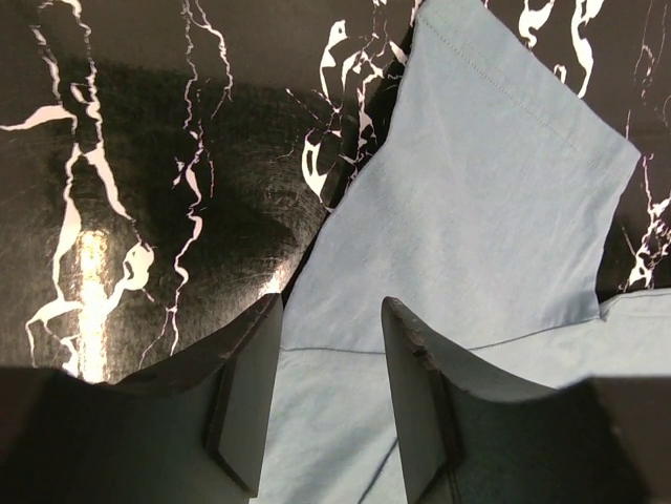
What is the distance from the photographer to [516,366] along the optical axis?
27.7 cm

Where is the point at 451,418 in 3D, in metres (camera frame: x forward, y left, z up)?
(0.068, -0.019, -0.027)

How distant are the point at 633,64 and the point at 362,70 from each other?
19.7 centimetres

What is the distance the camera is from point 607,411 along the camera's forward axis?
35mm

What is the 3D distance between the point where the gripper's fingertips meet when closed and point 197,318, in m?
0.07

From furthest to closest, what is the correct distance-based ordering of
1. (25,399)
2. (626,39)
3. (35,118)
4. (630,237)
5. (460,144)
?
(630,237), (626,39), (460,144), (35,118), (25,399)

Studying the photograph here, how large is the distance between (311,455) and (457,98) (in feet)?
0.69

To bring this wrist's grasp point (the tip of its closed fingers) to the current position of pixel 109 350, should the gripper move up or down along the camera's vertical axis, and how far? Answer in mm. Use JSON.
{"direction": "down", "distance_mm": 21}

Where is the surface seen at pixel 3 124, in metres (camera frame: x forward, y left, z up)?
(0.145, 0.119, 0.047)

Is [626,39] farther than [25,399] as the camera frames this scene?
Yes

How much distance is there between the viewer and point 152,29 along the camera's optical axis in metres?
0.16

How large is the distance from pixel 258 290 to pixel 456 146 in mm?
128

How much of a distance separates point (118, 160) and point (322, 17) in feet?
0.35

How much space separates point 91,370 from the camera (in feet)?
0.57

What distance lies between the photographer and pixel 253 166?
18.2cm

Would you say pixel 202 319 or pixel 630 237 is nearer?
pixel 202 319

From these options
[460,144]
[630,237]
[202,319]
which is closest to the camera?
[202,319]

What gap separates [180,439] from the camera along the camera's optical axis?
0.186ft

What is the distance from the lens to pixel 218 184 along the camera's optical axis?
178 mm

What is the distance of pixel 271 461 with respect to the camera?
0.716ft

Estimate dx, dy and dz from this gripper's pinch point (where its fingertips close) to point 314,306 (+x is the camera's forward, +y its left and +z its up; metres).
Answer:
(0.058, 0.010, -0.006)

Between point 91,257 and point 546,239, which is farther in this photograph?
point 546,239

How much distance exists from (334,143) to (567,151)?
0.514 ft

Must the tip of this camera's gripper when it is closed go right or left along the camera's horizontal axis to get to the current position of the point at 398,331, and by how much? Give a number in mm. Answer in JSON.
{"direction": "right", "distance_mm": 20}

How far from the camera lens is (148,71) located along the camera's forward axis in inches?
6.24

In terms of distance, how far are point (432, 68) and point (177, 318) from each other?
0.17 metres

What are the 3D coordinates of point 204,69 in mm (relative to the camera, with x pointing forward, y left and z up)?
(166, 54, 76)
